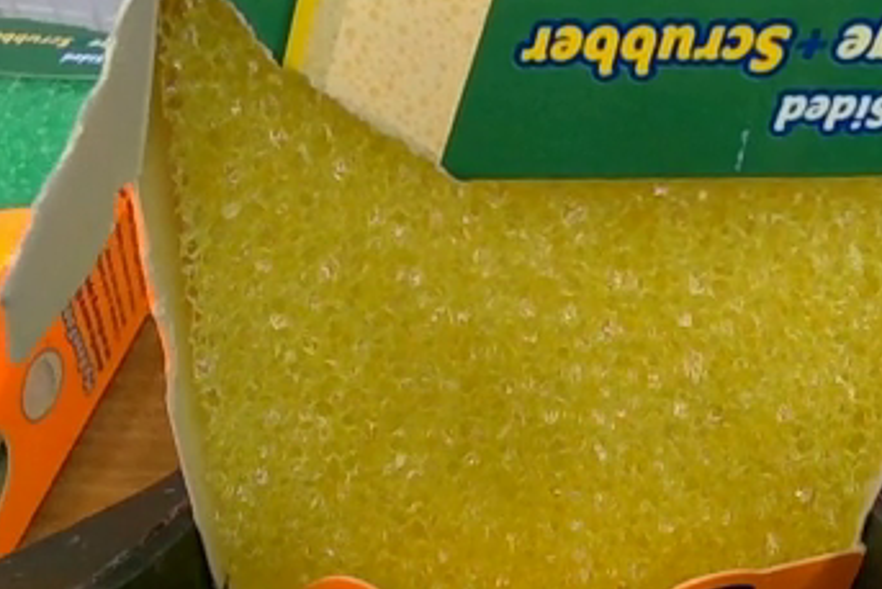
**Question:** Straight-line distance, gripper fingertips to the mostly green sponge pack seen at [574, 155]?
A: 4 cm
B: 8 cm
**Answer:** B: 8 cm

